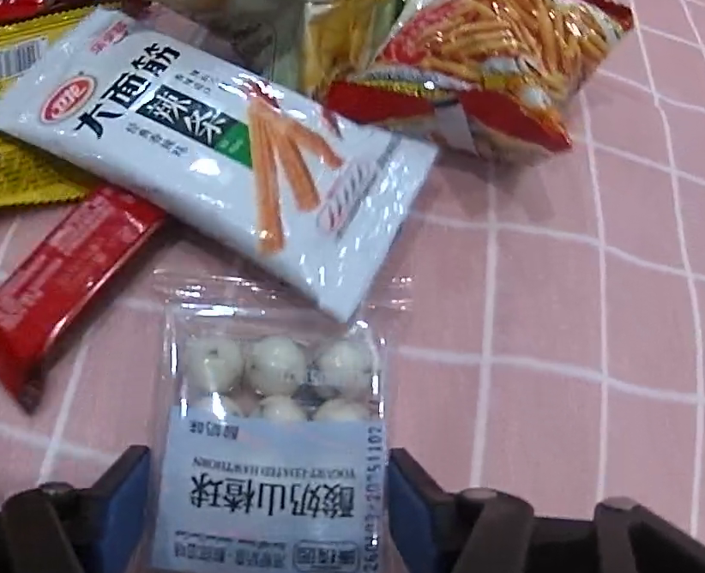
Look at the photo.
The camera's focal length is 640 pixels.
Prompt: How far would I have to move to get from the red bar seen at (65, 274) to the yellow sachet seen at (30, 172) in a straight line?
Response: 4.6 centimetres

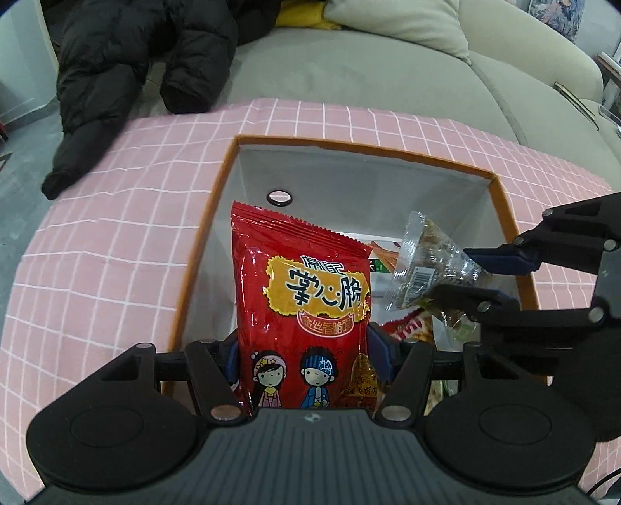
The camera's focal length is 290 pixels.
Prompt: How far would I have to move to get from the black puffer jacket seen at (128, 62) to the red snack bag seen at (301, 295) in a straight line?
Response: 50.6 centimetres

